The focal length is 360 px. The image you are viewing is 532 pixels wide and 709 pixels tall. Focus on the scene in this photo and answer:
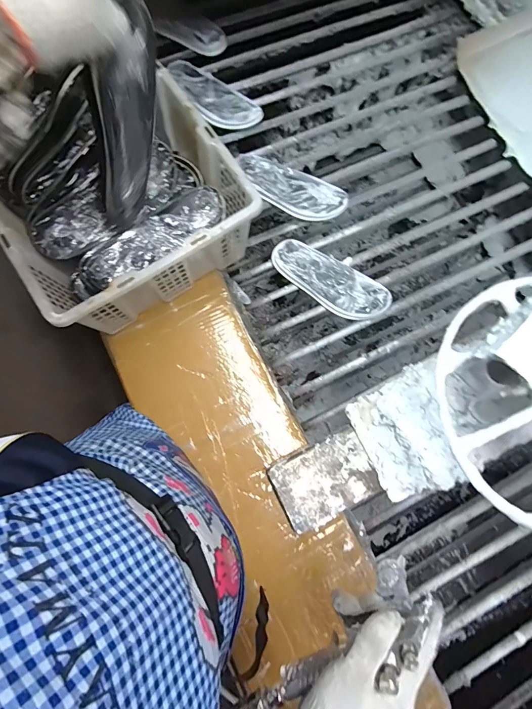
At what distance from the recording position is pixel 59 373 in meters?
1.27

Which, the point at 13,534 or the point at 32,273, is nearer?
the point at 13,534

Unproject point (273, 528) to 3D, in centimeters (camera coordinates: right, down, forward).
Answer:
(1.2, 28.2, 58.1)

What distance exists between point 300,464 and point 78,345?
1.07m

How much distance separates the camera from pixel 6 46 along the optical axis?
25.5cm

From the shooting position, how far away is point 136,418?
1.955 ft

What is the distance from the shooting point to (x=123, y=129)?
1.416ft

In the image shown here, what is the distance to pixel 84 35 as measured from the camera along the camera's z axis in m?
0.29

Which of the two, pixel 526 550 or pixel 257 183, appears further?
pixel 526 550

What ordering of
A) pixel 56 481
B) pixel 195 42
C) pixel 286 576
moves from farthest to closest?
1. pixel 195 42
2. pixel 286 576
3. pixel 56 481

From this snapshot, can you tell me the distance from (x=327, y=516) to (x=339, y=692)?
264 millimetres

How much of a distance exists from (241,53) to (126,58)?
27.02 inches

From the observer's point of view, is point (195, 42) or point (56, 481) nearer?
point (56, 481)

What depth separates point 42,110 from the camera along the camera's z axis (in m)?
0.55

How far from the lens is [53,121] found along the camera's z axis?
0.53 metres

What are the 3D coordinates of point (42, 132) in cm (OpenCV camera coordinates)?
(-33.5, -33.2, 53.7)

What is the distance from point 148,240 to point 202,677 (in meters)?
0.54

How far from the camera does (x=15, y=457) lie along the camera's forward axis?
0.941ft

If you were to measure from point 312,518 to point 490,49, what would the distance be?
1134 millimetres

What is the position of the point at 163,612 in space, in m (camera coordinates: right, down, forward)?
(-0.069, 0.173, 0.242)

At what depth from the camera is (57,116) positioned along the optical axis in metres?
0.53

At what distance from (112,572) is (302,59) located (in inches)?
45.64

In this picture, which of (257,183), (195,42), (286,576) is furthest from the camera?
(195,42)
